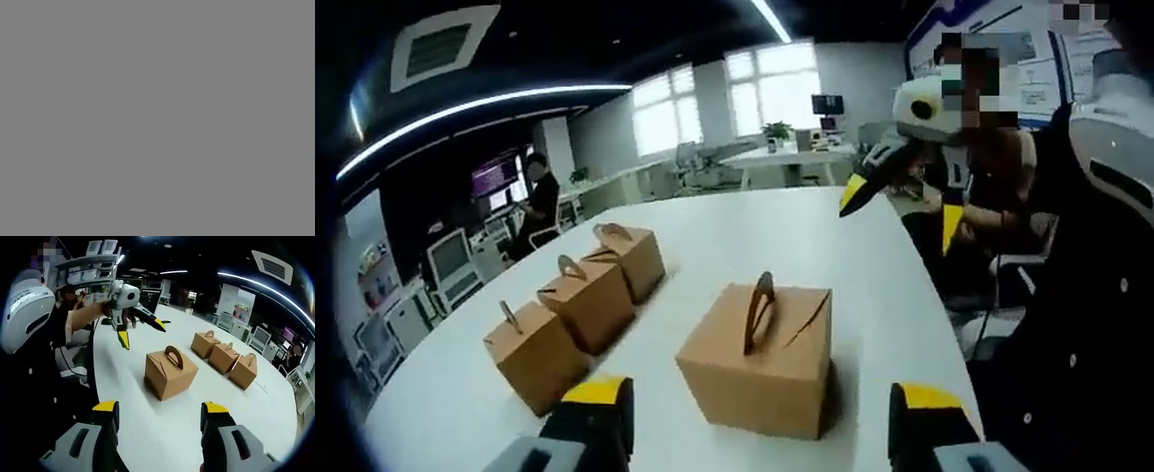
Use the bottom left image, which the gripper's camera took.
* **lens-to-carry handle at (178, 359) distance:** 23.0 centimetres
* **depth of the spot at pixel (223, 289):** 379.4 centimetres
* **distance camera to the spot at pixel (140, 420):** 19.1 centimetres
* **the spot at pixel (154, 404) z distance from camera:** 23.0 centimetres
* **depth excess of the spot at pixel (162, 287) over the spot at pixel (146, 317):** 446.7 centimetres
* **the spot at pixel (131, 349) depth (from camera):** 41.2 centimetres
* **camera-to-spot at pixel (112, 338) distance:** 46.8 centimetres
